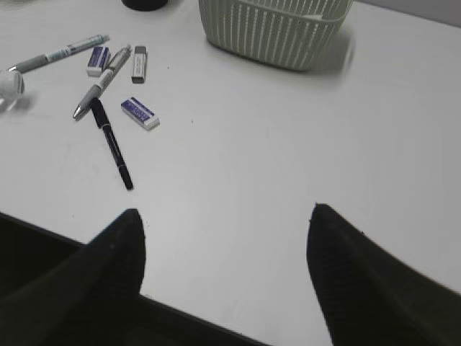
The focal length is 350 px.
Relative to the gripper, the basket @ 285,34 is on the right.
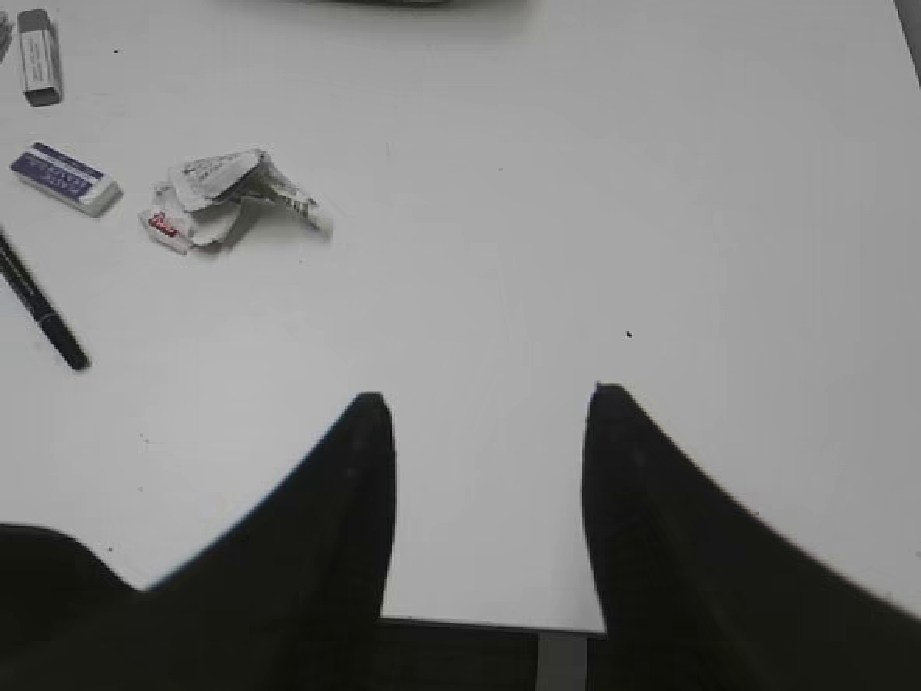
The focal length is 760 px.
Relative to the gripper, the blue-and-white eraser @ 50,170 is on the left.
